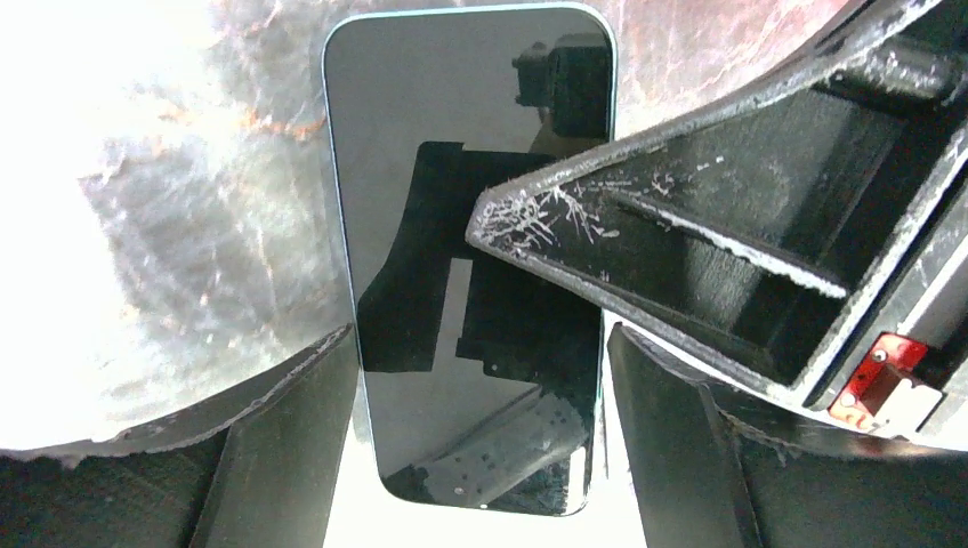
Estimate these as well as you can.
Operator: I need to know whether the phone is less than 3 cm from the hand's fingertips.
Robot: nope
